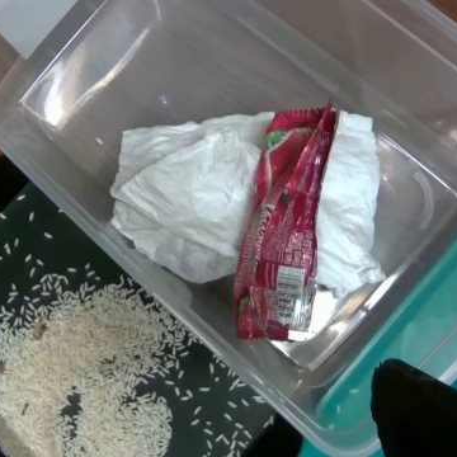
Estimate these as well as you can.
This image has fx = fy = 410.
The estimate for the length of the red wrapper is thirteen centimetres.
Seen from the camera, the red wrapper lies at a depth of twenty-four centimetres.
